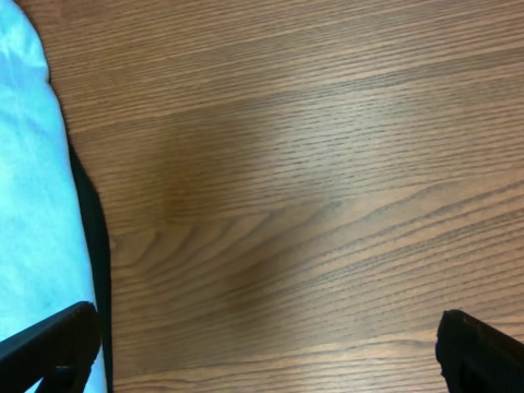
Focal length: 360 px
[request] Lateral shift needed to align the end effector with the cloth at x=6, y=273?
[reply] 8.2 in to the left
[request] tcp to the cloth at x=6, y=273 along the approach axis, how far
[reply] 5.9 in
